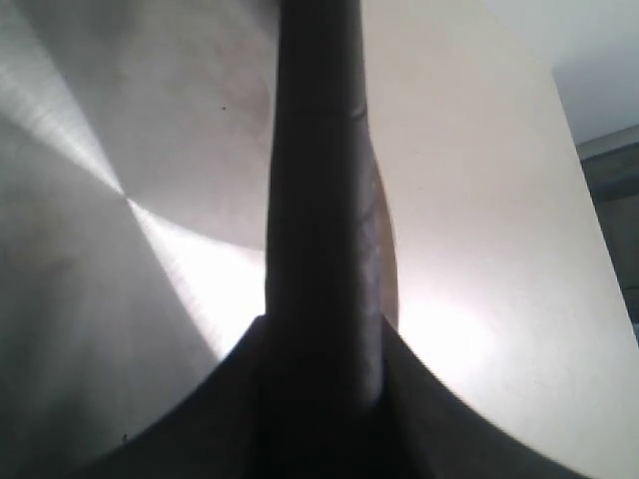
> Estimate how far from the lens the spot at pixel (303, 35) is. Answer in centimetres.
around 8.8 centimeters
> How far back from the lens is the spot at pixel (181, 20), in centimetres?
around 19.2 centimeters
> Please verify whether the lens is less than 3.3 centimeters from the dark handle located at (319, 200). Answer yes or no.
no
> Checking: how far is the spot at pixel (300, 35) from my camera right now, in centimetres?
around 8.8 centimeters
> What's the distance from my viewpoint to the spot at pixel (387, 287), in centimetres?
around 23.9 centimeters
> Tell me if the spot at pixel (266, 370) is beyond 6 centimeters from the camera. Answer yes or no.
yes
